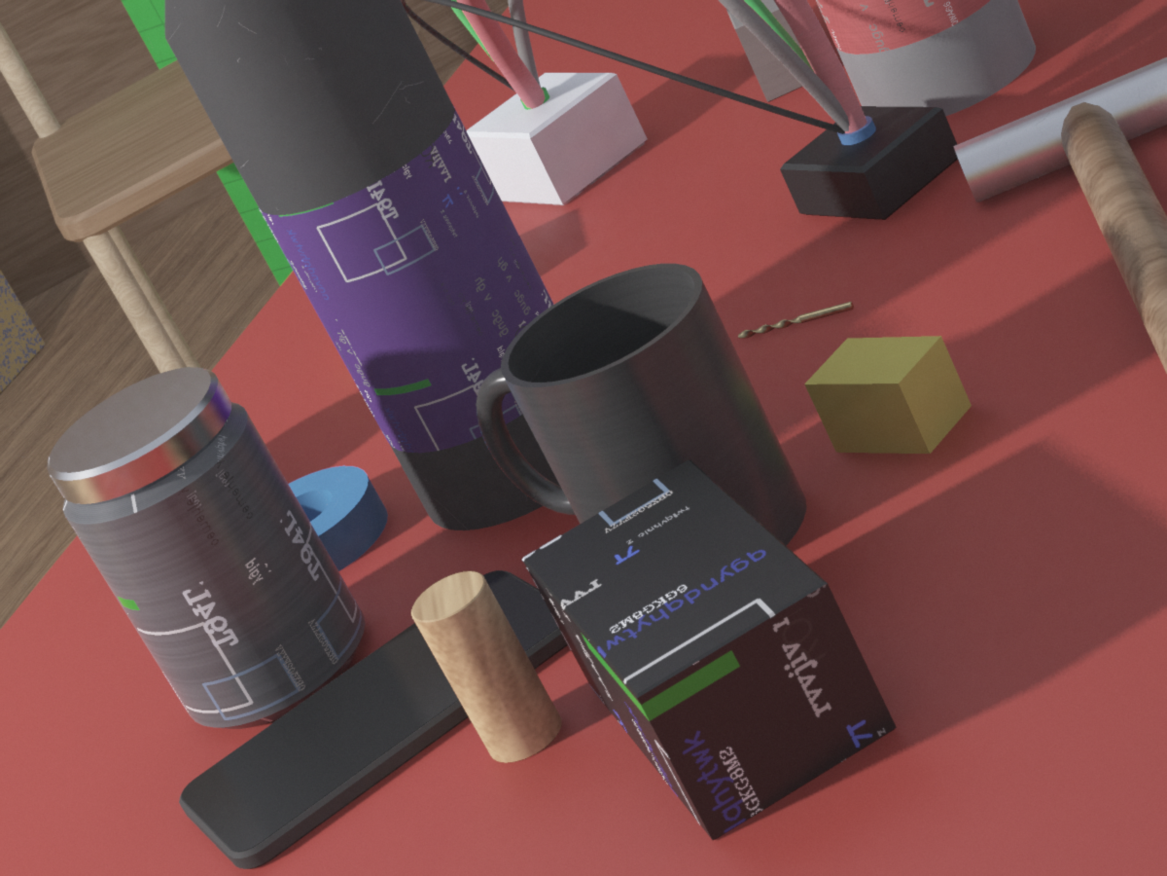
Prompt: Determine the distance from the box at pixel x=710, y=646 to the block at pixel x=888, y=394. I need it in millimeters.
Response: Around 194mm.

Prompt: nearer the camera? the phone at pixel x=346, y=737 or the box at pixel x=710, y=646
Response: The box.

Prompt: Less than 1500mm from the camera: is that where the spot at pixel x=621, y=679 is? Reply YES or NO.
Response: YES.

